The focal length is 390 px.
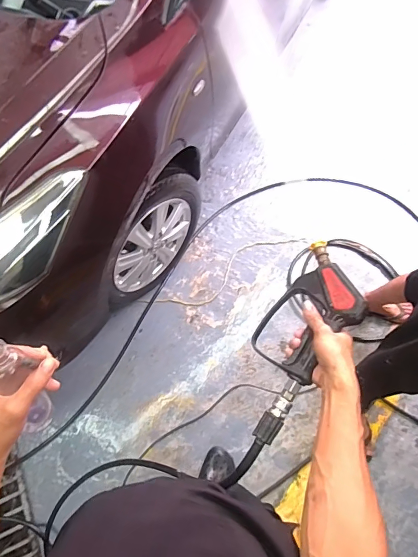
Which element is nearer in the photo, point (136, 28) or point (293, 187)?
point (136, 28)

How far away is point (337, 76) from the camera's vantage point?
7.818 feet

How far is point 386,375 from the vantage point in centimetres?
110.5

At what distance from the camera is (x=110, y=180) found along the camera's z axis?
1.024 meters

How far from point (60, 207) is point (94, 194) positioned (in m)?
0.101

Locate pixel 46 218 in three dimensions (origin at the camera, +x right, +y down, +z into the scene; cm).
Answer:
(-39.4, -14.6, 92.7)

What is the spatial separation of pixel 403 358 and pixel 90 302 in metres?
0.892

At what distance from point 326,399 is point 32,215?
74.8 cm

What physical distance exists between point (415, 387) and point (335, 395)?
2.230 feet

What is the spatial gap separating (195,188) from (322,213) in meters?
0.742

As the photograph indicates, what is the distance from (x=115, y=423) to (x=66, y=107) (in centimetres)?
114.2

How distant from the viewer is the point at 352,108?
2237 mm

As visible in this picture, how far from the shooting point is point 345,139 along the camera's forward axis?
214.2 cm

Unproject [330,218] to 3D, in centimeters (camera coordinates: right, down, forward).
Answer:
(57.3, -28.8, 188.3)

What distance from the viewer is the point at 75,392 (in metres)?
1.537

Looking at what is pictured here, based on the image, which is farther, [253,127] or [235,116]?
[253,127]

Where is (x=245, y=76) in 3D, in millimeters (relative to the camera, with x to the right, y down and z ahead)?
(181, -1023, 1964)

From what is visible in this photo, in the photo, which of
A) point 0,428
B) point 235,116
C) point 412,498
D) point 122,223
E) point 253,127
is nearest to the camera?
point 0,428

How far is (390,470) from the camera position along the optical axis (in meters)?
1.452

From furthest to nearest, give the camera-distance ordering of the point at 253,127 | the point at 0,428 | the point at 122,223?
the point at 253,127, the point at 122,223, the point at 0,428

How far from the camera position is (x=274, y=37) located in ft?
5.836

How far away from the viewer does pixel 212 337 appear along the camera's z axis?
64.94 inches

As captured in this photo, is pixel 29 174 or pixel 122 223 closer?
pixel 29 174
